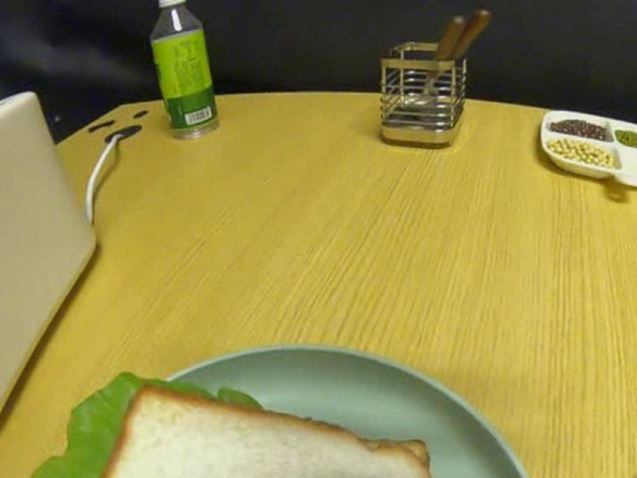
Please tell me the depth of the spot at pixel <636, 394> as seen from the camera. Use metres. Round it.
It's roughly 0.19 metres from the lens.
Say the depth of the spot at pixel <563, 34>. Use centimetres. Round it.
That's 52 centimetres.
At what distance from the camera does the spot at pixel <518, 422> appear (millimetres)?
Roughly 195 millimetres from the viewpoint.
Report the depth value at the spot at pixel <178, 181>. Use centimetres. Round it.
Roughly 46 centimetres from the viewpoint.
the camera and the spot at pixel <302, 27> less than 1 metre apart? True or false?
True
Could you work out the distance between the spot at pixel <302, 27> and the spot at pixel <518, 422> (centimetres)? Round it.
Roughly 65 centimetres.
